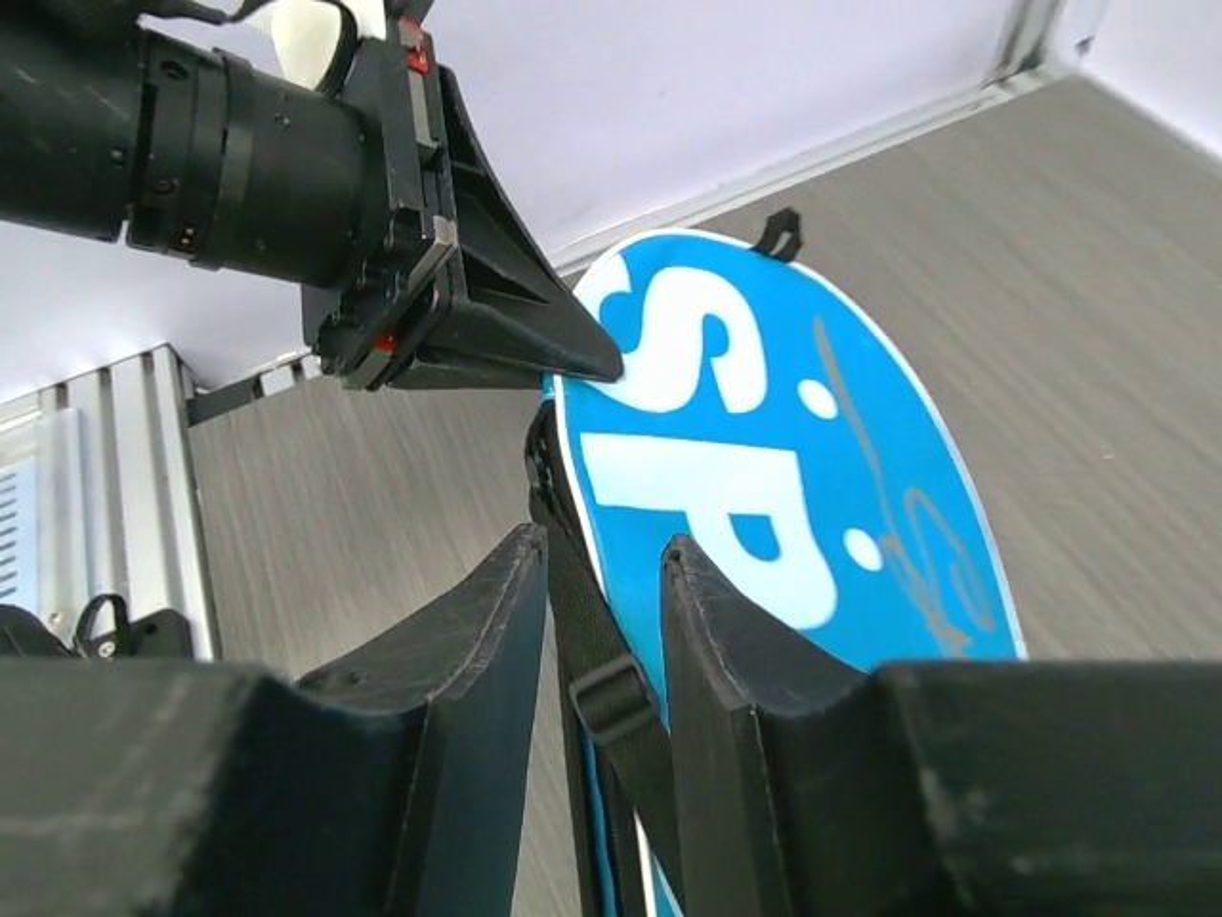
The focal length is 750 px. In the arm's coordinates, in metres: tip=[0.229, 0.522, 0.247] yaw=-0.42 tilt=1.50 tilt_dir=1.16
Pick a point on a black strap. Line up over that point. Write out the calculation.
Black strap: at (613, 698)
Where the gripper would land: (634, 676)
Error right in the picture ≈ -0.006 m
Error up in the picture ≈ -0.005 m
Picture right, in the arm's axes = (cos(yaw), sin(yaw)) = (cos(-0.42), sin(-0.42)) = (0.913, -0.408)
Picture up, in the arm's axes = (-sin(yaw), cos(yaw)) = (0.408, 0.913)
Move = error right × picture right + error up × picture up = -0.006 × (0.913, -0.408) + (-0.005) × (0.408, 0.913) = (-0.008, -0.002) m
Goal = tip + move = (0.229, 0.522) + (-0.008, -0.002) = (0.221, 0.520) m
Distance to move = √((-0.008)² + (-0.002)²) = 0.008 m
Already lined up (within 0.02 m)? 0.008 < 0.02, so yes
